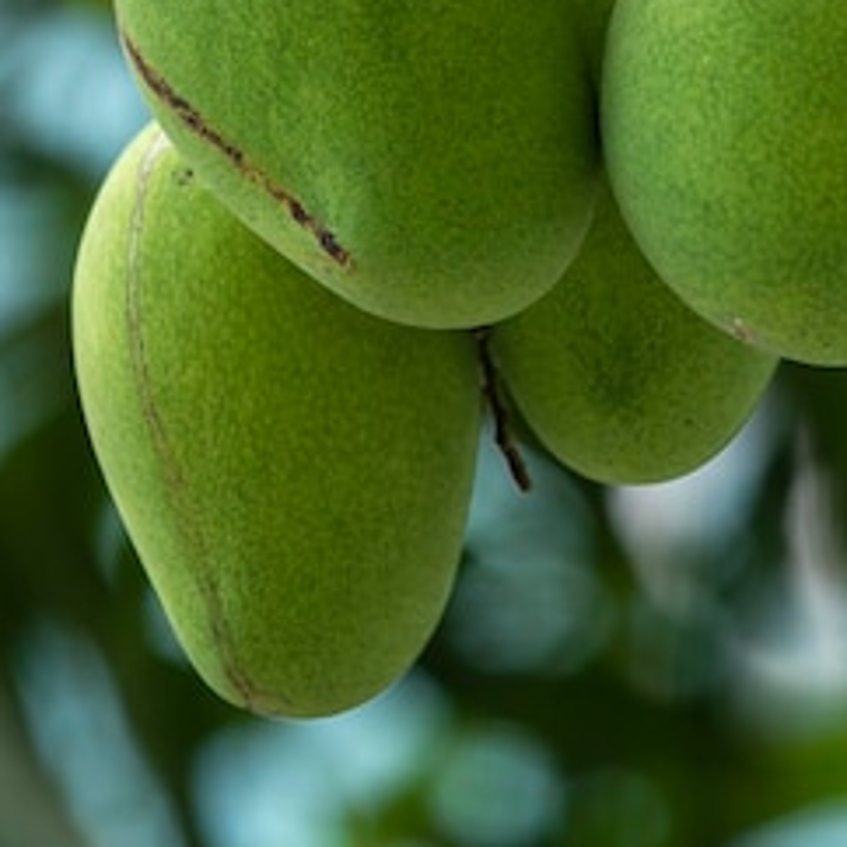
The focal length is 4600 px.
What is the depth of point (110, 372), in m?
0.761
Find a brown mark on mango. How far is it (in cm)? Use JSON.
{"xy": [232, 155], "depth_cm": 72.9}
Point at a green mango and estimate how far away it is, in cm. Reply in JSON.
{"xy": [610, 295], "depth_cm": 76.2}
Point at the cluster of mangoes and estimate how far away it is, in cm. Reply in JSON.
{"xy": [502, 187], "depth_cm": 71.6}
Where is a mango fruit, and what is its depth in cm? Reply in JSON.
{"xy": [267, 442], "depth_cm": 74.7}
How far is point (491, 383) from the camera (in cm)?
78.6
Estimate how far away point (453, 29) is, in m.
0.717
